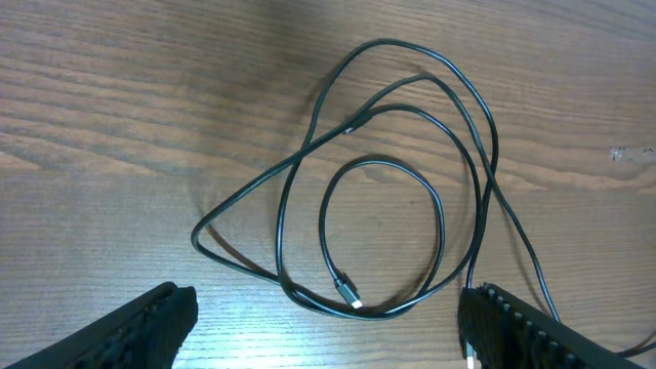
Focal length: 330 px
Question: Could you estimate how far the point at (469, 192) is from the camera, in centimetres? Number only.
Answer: 32.5

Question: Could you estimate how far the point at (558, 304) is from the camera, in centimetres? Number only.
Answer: 35.0

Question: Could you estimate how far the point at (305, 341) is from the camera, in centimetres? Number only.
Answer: 27.3

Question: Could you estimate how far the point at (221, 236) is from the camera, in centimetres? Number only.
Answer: 25.8

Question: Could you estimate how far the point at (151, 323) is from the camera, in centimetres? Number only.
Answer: 7.2

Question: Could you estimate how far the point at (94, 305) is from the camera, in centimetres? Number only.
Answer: 23.2

